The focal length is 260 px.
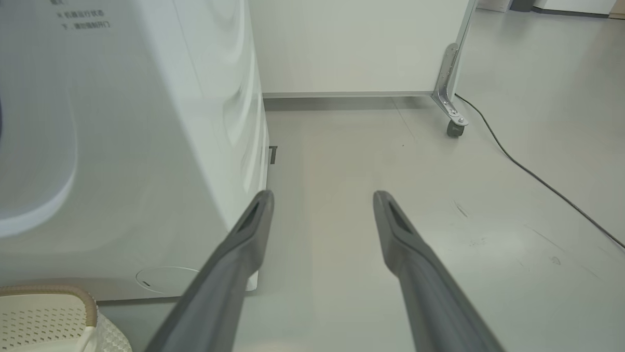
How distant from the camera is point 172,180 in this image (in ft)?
0.726

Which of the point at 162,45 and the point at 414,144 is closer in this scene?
the point at 162,45

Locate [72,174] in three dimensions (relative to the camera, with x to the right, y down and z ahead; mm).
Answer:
(-205, -1, 213)

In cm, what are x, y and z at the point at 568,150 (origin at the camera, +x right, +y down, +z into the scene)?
(74.5, -7.5, 71.4)

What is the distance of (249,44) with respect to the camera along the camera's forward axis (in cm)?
46.4

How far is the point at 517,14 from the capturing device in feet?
6.516

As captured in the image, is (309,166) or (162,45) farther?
(309,166)

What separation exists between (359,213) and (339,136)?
11.30 inches

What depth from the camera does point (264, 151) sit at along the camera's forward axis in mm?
595

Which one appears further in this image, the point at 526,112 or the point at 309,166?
the point at 526,112

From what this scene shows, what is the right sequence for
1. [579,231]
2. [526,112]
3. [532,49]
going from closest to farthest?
1. [579,231]
2. [526,112]
3. [532,49]

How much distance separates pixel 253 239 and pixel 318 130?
2.363ft

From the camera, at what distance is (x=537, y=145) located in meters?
0.729

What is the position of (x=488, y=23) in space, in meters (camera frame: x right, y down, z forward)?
(1.263, -1.096, 1.771)

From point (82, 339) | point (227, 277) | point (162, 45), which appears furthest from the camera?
point (82, 339)

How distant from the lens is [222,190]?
262 millimetres

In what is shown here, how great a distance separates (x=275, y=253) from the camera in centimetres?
47.8

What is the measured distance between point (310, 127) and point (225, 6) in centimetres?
49.3

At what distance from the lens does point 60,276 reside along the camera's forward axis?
317 mm

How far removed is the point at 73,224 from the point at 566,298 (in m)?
0.712

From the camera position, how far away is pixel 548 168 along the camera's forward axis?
2.152 ft

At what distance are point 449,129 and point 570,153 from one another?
0.343 meters

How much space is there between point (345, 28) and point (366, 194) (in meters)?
0.445
